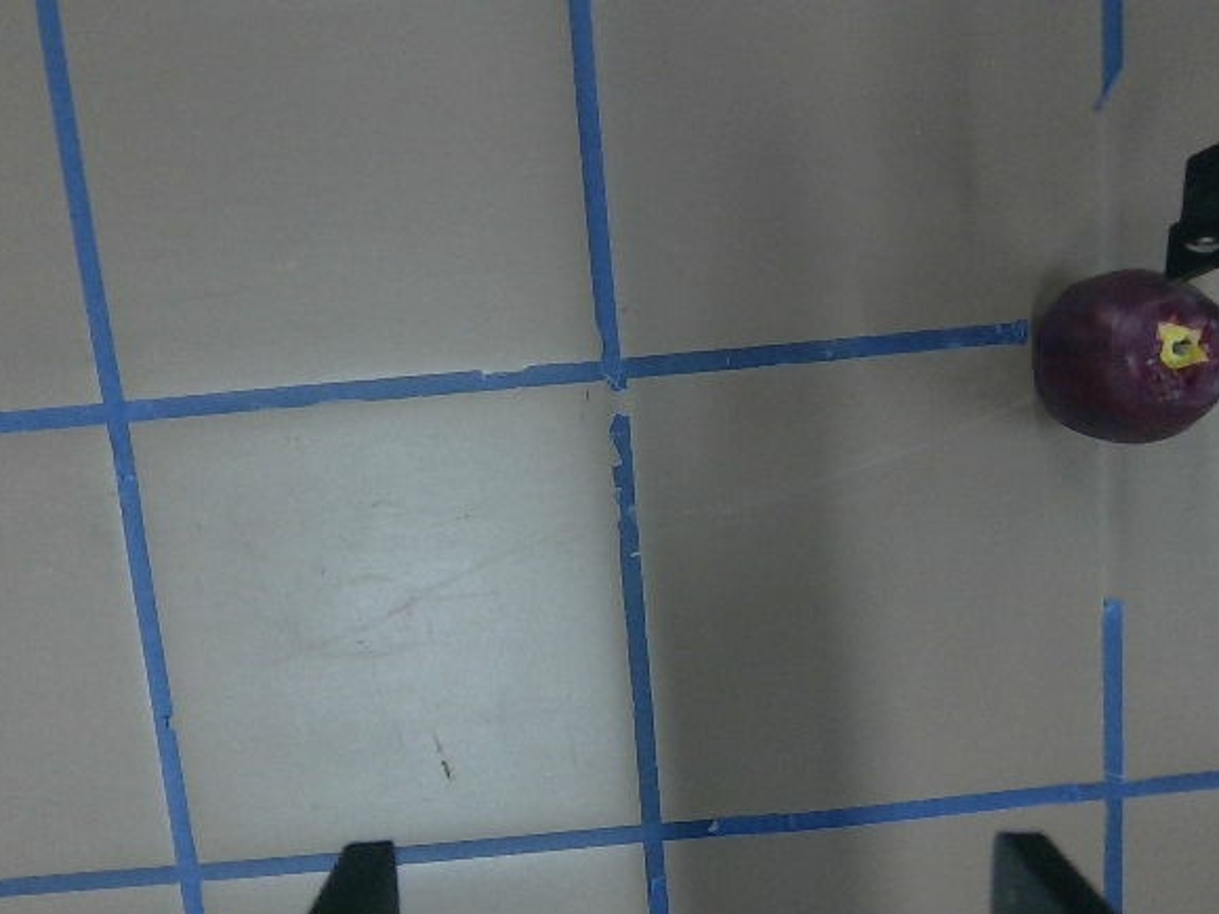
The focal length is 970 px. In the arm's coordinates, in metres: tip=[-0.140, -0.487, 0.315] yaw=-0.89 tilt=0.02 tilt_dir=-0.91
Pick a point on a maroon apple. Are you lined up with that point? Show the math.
Maroon apple: at (1133, 354)
Where the gripper would land: (627, 551)
Offset right in the picture ≈ 0.206 m
Offset up in the picture ≈ 0.089 m
Picture right, in the arm's axes = (cos(yaw), sin(yaw)) = (cos(-0.89), sin(-0.89)) = (0.629, -0.777)
Picture up, in the arm's axes = (-sin(yaw), cos(yaw)) = (0.777, 0.629)
Move = offset right * picture right + offset up * picture up = 0.206 * (0.629, -0.777) + 0.089 * (0.777, 0.629) = (0.199, -0.104) m
Goal = tip + move = (-0.140, -0.487) + (0.199, -0.104) = (0.059, -0.591) m
Distance to move = sqrt(0.199^2 + (-0.104)^2) = 0.225 m
Lined up (within 0.02 m)? 0.225 >= 0.02, so no
